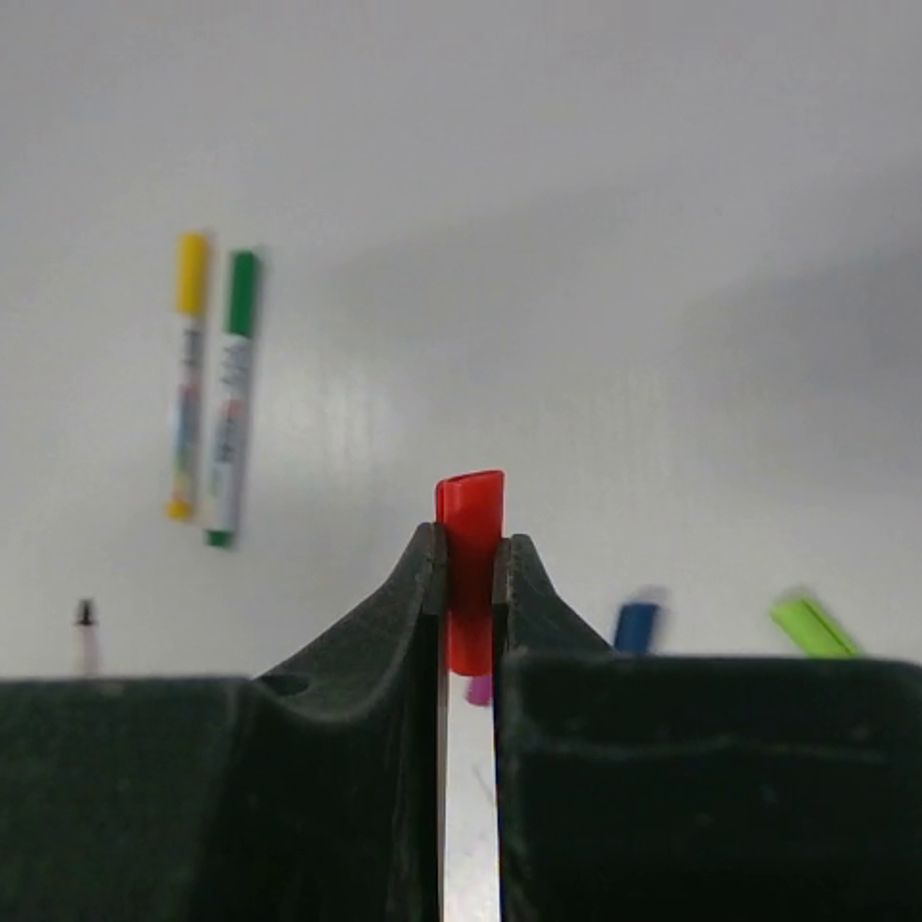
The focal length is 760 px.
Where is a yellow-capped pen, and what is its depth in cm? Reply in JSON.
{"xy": [194, 244], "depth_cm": 37.7}
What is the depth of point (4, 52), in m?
0.447
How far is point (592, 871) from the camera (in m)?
0.034
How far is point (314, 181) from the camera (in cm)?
36.4
